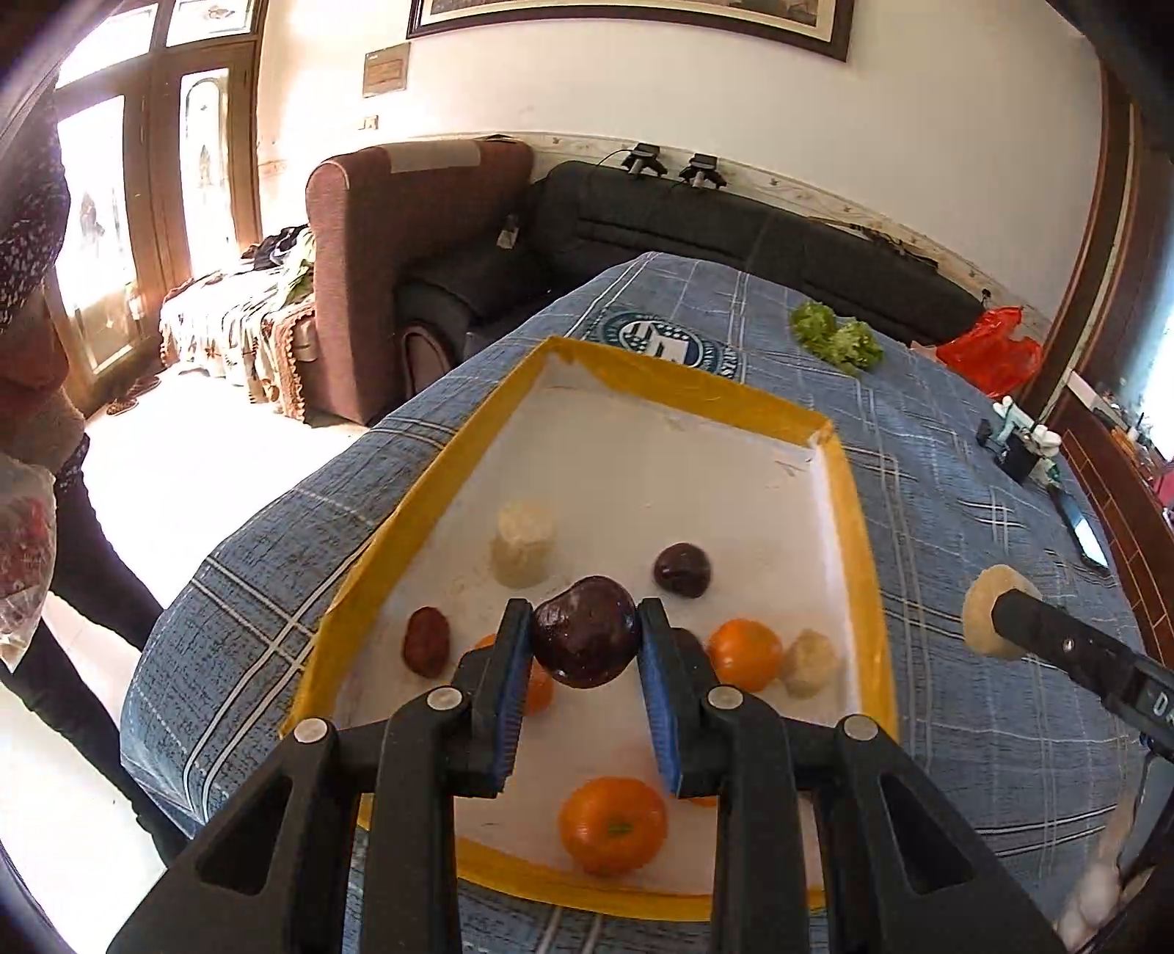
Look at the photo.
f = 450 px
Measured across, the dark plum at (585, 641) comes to 3 centimetres.
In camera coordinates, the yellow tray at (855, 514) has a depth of 23 centimetres.
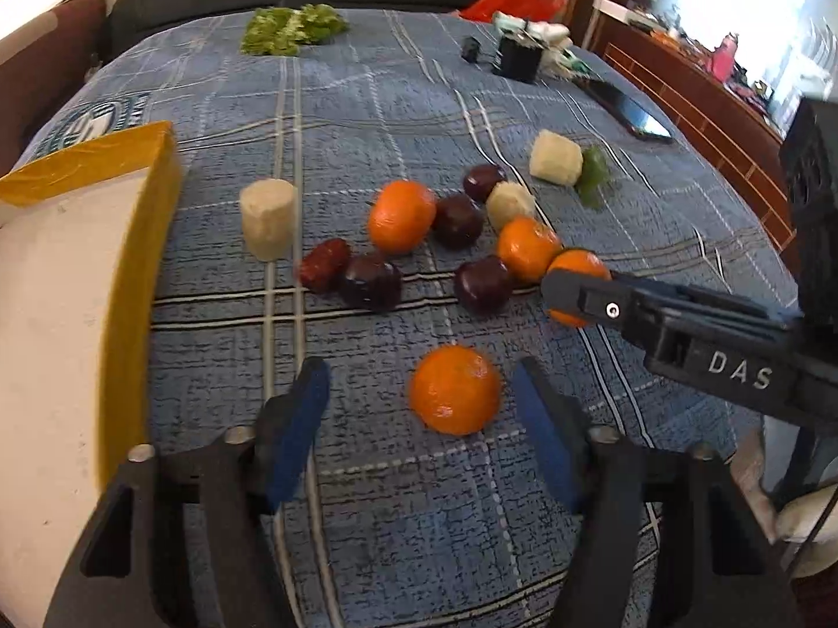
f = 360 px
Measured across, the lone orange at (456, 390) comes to 3 centimetres.
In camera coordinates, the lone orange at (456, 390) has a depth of 12 centimetres.
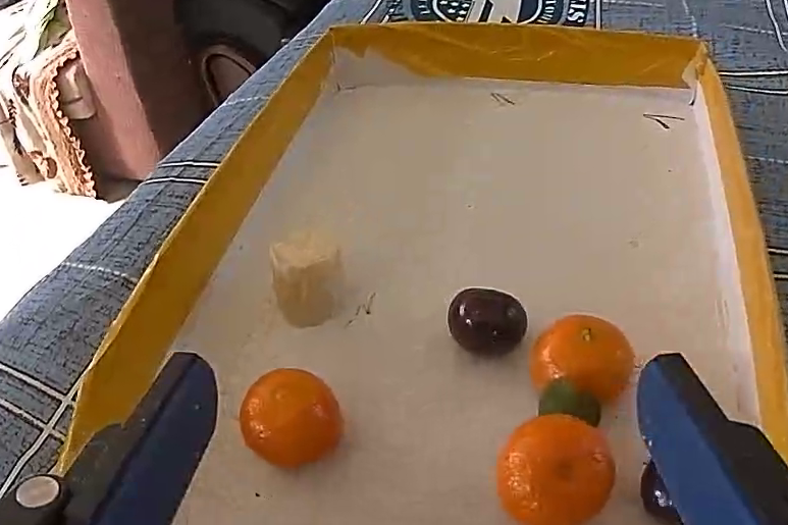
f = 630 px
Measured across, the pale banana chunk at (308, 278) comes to 3 centimetres.
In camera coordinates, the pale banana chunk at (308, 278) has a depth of 24 centimetres.
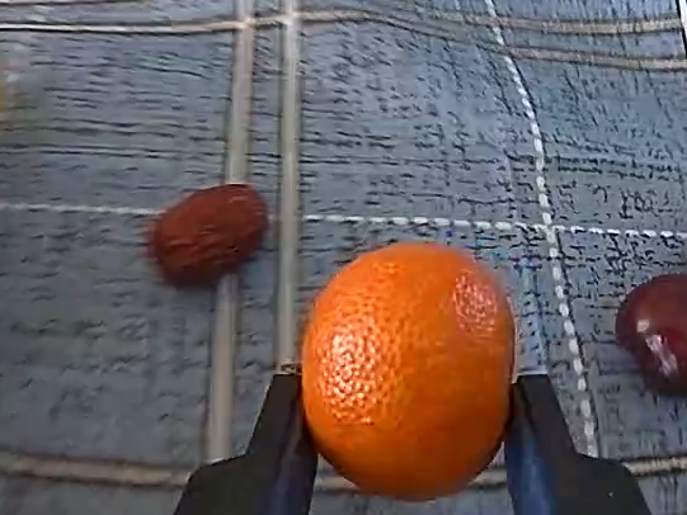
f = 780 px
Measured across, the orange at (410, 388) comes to 3 centimetres.
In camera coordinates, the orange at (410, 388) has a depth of 10 centimetres.
